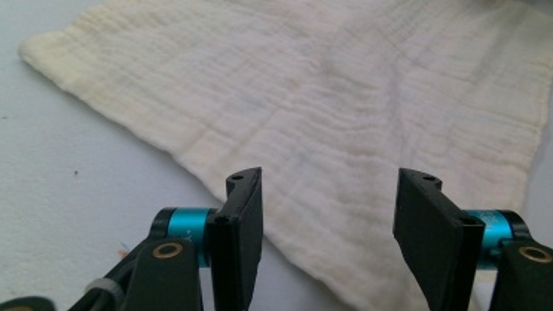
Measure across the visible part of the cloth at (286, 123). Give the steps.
Actual size ~ 30.4 cm
Endpoints: (22, 48), (523, 191)
Size in pixels = sqrt((523 - 22)**2 + (191 - 48)**2) = 521 px
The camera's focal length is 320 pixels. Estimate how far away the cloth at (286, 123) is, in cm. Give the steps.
Distance = focal length * actual size / size in pixels = 320 * 30.4 / 521 = 18.7 cm
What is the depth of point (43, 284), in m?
0.116
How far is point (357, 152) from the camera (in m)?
0.167
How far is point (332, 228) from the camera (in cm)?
13.9
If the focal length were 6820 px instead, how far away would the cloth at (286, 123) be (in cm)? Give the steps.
Distance = focal length * actual size / size in pixels = 6820 * 30.4 / 521 = 397.9 cm
